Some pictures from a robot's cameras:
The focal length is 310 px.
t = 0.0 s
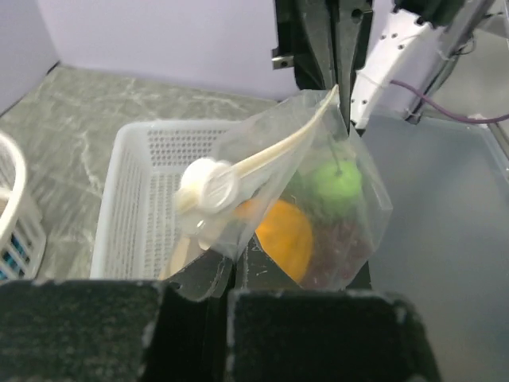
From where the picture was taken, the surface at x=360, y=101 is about 0.553 meters away.
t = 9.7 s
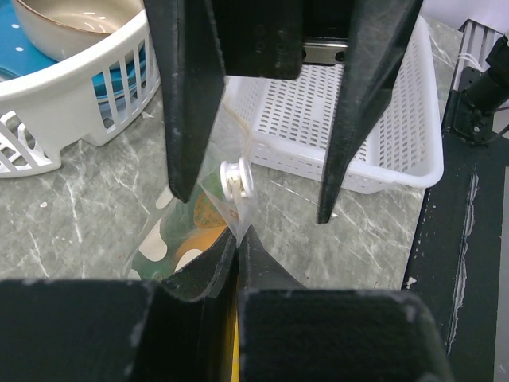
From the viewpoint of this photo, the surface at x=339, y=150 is 0.102 meters away.
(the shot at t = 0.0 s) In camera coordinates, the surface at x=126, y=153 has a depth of 0.554 meters.
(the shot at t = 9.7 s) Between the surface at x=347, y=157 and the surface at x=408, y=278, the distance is 0.362 meters.
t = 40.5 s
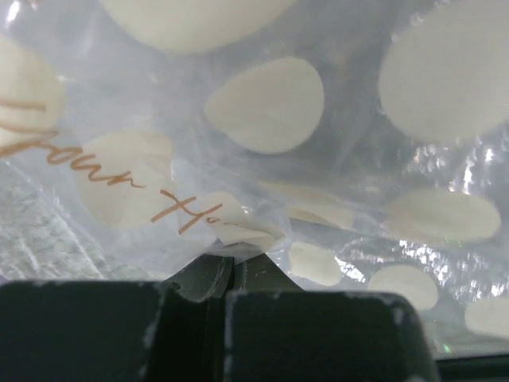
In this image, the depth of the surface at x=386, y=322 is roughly 0.031 meters.
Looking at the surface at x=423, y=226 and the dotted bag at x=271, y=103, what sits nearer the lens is the dotted bag at x=271, y=103.
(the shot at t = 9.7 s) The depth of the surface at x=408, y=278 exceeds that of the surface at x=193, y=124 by 0.274 meters.
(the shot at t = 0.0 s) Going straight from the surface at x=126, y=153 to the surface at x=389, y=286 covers 0.521 meters.
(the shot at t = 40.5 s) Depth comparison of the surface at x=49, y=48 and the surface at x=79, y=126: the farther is the surface at x=79, y=126.
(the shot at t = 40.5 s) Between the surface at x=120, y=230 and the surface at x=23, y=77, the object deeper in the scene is the surface at x=120, y=230.
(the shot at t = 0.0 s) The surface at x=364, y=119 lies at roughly 0.569 meters from the camera.
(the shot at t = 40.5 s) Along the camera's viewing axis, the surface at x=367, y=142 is 0.142 meters out.
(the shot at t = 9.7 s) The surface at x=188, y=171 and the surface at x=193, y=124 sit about 0.019 meters from each other.
